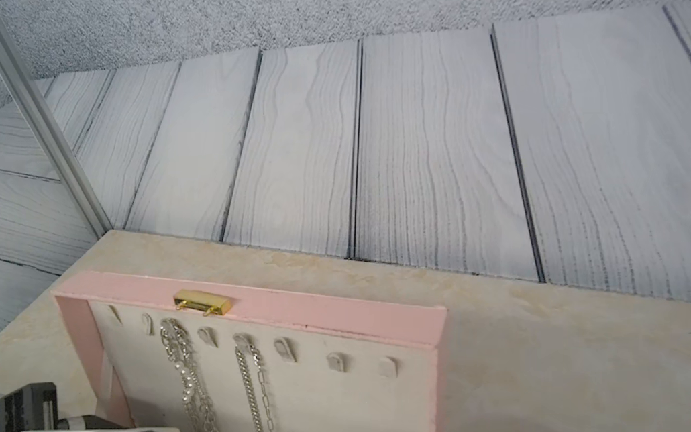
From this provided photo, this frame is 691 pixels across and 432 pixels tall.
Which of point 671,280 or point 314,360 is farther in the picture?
point 671,280

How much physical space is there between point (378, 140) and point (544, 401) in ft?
0.992

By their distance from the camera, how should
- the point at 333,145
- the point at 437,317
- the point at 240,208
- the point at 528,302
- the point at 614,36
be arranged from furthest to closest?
the point at 240,208
the point at 333,145
the point at 528,302
the point at 614,36
the point at 437,317

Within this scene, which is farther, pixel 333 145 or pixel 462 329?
pixel 333 145

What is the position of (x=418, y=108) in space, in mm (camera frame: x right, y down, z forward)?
(72, -100, 519)

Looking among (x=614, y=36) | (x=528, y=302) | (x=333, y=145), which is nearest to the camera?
(x=614, y=36)

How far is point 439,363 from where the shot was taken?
0.203m

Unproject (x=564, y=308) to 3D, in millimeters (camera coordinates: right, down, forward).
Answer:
(219, 93, 491)

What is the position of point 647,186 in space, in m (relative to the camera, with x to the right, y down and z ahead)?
(0.264, -0.018, 0.461)

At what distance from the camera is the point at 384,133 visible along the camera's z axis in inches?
21.29

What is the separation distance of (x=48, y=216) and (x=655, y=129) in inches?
32.02

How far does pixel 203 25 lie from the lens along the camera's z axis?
0.572m

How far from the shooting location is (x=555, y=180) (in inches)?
19.25

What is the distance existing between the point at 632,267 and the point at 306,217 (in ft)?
1.182

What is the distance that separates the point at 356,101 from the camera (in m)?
0.541

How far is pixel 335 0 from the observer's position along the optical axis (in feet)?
1.682

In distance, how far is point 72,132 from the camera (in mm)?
722

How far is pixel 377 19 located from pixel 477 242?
0.809 feet

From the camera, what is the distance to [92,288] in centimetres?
25.6

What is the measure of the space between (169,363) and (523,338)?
0.354 m

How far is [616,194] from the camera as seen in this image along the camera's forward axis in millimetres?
473

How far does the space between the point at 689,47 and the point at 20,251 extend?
0.848m

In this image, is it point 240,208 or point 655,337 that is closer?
point 655,337
